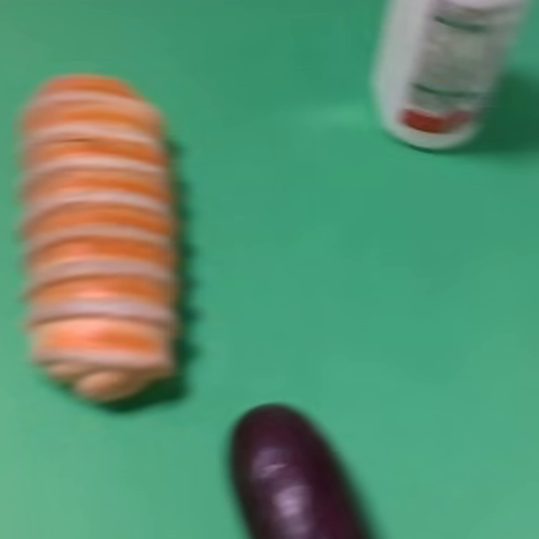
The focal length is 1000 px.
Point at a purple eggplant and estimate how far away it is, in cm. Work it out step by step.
Pixel: (307, 531)
Edge pixels: (251, 536), (352, 496)
Apparent span = sqrt((352 - 251)^2 + (536 - 496)^2) = 109 px
Physical span ≈ 3.5 cm
Depth = focal length * physical span / apparent span = 1000 * 3.5 / 109 = 32.1 cm
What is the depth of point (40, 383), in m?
0.345
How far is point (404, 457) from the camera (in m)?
0.346
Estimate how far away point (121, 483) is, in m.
0.327
